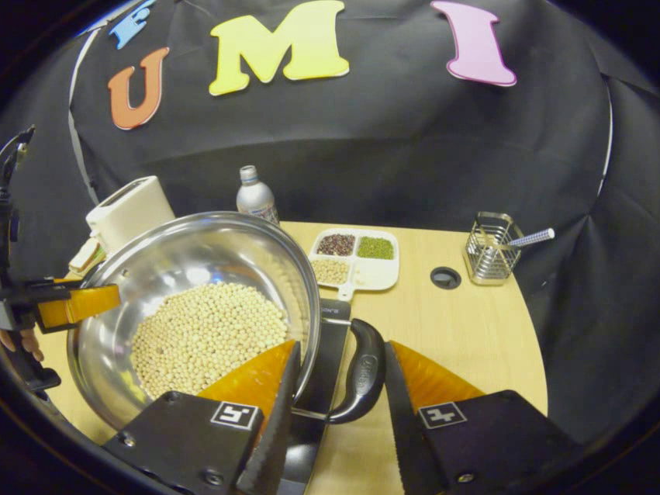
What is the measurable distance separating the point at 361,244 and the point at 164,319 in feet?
1.187

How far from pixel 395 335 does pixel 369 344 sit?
0.200m

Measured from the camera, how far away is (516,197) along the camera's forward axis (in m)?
0.506

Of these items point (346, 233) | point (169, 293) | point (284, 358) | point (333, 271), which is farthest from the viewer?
point (346, 233)

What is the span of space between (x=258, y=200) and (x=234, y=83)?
42.1 cm

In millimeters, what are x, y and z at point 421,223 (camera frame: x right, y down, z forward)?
(250, -74, 650)

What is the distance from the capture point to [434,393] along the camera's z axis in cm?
7.7

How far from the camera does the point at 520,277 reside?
2.147ft

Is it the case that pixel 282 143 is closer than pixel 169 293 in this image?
No

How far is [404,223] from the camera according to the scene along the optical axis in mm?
662

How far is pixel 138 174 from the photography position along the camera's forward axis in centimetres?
67.0

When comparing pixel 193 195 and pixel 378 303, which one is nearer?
pixel 378 303

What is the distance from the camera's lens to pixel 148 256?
240 mm

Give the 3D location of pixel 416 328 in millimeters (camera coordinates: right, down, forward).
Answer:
(119, 127, 314)

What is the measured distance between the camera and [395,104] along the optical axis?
45.4 centimetres

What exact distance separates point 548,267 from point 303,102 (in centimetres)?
92.7

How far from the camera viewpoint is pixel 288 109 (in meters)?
0.508

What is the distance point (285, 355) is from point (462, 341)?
0.898 ft

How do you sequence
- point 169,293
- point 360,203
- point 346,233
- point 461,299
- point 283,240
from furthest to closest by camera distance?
point 360,203 → point 346,233 → point 461,299 → point 169,293 → point 283,240

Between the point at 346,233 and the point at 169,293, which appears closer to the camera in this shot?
the point at 169,293

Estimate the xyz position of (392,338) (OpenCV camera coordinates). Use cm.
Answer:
(8.2, 13.8, 30.6)

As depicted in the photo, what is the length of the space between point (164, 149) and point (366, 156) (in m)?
0.616

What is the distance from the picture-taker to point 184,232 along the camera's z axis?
0.249 m
